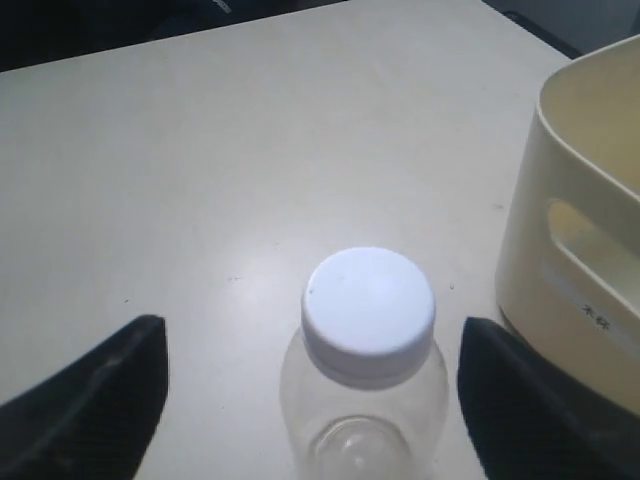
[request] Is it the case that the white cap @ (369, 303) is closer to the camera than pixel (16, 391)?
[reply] Yes
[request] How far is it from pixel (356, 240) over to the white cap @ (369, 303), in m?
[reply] 0.231 metres
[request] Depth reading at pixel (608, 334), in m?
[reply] 0.230 metres
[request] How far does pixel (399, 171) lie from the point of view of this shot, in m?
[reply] 0.416 metres
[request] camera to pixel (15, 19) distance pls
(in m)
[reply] 0.708 metres
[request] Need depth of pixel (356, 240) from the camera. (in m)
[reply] 0.364 metres
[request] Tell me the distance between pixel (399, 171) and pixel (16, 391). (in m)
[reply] 0.310 metres
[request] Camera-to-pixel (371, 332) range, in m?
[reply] 0.127 metres
